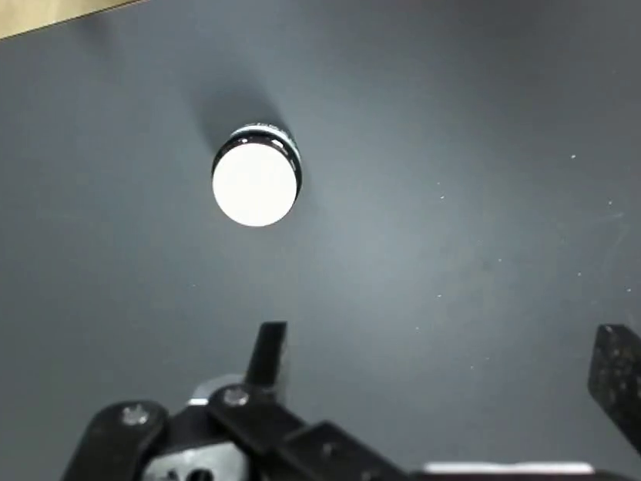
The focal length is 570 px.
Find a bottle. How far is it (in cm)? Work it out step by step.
Position in the image: (255, 185)
Opposite edges: (211, 174), (301, 174)
Apparent span = 301 - 211 = 90 px
Real span: about 5.9 cm
Depth = focal length * real span / apparent span = 570 * 5.9 / 90 = 37.4 cm
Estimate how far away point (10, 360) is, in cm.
52.6
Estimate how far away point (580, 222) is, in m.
0.526
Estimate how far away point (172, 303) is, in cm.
52.0
